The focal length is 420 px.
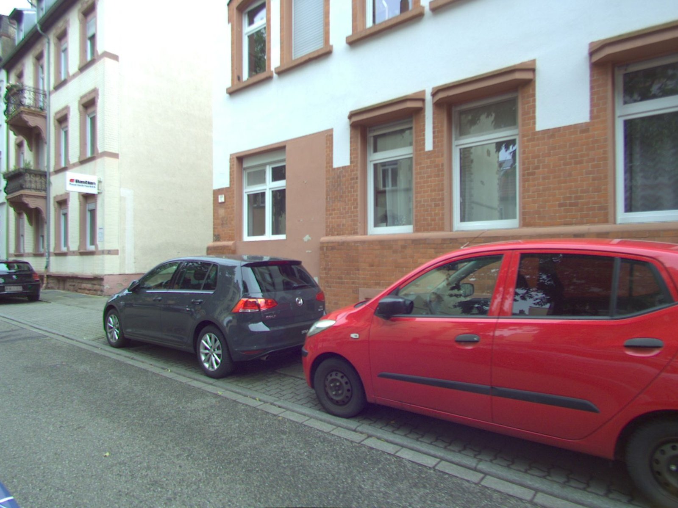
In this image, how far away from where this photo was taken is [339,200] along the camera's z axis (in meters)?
7.95

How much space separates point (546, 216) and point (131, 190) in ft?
45.0

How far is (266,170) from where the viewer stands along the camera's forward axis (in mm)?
9444

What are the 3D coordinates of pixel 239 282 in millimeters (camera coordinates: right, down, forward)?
(-1167, 327, 4851)

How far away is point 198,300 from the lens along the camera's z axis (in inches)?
200

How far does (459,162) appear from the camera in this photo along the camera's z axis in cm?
692

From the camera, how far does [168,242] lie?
15987 mm

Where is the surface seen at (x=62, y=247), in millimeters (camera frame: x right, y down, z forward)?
(-11627, -261, 16899)

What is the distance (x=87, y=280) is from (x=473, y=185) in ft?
44.6

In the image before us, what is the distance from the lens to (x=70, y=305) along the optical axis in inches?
486

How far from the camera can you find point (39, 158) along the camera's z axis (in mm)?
18522

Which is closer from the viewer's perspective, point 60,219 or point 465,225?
point 465,225

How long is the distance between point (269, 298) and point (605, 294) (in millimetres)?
3191

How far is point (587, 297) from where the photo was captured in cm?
377

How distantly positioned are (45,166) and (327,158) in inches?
620

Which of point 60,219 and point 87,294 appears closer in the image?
point 87,294

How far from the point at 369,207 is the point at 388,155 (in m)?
0.95

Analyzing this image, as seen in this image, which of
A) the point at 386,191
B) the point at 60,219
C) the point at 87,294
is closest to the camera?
the point at 386,191

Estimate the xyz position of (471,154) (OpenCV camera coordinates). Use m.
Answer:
(2.17, -1.59, 7.15)

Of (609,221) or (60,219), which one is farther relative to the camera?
(60,219)

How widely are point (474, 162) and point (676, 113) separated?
2517 mm

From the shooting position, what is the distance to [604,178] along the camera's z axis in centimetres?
550

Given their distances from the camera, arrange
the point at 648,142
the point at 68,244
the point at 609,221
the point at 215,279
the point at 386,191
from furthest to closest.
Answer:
the point at 68,244, the point at 386,191, the point at 648,142, the point at 609,221, the point at 215,279
